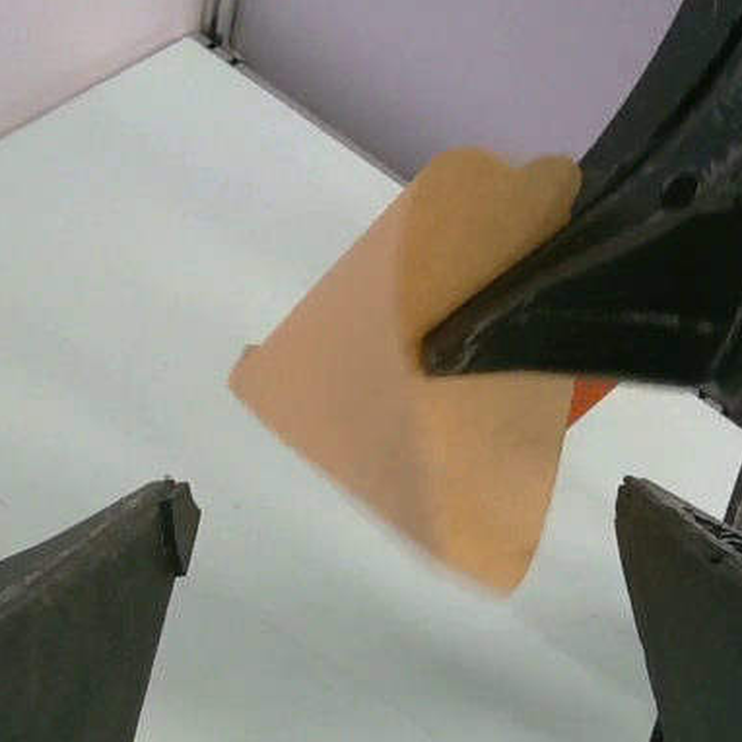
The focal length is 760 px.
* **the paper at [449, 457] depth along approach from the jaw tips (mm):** 41
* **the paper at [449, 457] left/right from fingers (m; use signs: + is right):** 0.014
